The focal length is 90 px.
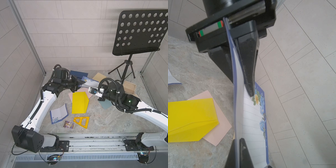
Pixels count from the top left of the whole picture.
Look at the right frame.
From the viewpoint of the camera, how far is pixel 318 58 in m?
0.508

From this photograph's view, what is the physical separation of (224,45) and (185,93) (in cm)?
38.4

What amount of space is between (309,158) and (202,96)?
0.591 metres

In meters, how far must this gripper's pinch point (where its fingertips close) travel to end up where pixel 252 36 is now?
0.100

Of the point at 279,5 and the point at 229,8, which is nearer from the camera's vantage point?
the point at 229,8

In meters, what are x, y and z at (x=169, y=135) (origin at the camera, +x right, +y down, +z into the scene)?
(-0.278, 0.161, 0.271)

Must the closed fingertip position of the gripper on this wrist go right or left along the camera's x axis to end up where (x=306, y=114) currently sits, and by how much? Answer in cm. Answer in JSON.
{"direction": "right", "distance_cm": 28.1}

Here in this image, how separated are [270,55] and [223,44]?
0.582 meters

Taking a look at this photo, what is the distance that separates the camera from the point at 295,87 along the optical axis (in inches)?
21.72

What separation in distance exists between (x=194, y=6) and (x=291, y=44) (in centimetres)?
55.4

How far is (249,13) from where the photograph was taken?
92 mm

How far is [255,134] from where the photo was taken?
0.144 m

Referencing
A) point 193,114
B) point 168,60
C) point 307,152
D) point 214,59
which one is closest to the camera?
point 214,59

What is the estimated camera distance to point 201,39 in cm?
10.4

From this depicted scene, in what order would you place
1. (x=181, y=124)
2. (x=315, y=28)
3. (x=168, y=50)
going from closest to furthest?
(x=181, y=124) → (x=168, y=50) → (x=315, y=28)

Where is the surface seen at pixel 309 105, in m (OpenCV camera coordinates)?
(0.277, 0.100, 0.506)

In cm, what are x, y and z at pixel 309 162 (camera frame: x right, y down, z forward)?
(27.5, 35.2, 48.3)

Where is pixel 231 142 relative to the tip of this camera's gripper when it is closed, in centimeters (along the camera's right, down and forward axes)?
(-8.7, 21.0, 34.0)

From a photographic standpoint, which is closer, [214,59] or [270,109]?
[214,59]

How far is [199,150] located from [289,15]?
0.778 meters

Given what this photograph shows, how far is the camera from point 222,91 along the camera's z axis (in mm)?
544

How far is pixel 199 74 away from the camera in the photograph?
1.578ft

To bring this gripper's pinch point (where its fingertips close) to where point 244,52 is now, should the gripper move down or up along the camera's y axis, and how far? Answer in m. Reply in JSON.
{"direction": "up", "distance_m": 0.088}

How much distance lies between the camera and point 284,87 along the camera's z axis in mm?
587

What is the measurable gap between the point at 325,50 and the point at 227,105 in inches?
21.30

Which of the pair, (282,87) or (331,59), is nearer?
(331,59)

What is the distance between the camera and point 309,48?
533 mm
